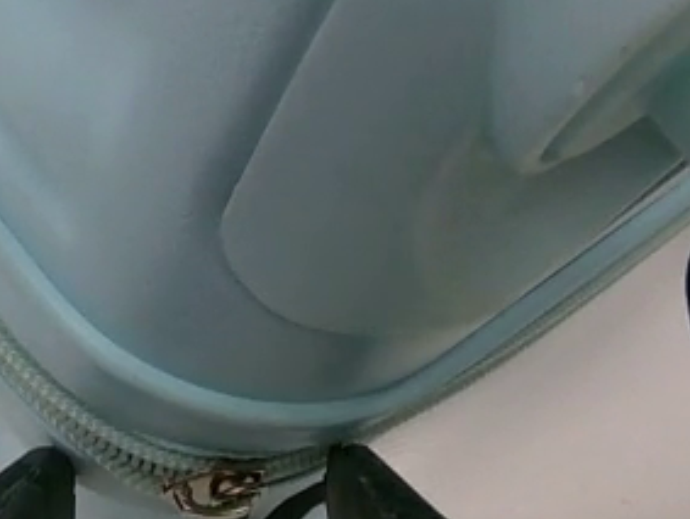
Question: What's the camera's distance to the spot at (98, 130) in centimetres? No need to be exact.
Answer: 10 centimetres

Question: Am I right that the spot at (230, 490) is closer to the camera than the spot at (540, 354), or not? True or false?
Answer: true

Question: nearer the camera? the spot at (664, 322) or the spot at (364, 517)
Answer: the spot at (364, 517)

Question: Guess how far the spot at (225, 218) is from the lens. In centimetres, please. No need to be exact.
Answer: 10 centimetres

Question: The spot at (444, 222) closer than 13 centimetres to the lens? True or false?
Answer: true

